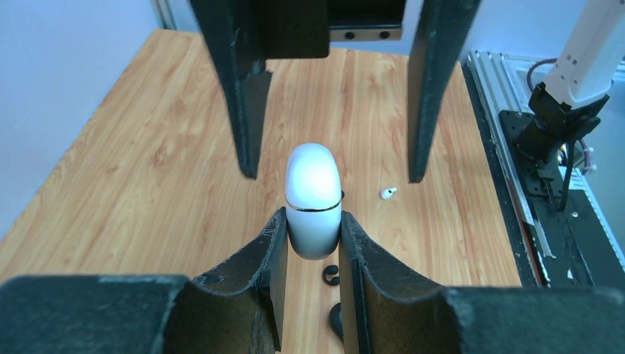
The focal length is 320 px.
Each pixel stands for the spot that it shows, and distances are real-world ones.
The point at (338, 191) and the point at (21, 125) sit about 52.5 cm from each other.
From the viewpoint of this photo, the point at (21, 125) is 43.4 cm away.
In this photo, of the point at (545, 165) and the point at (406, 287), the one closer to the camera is the point at (406, 287).
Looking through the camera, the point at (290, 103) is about 61.0 cm away.
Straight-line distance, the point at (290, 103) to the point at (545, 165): 46.6 cm.
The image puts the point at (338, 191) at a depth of 12.6 cm.
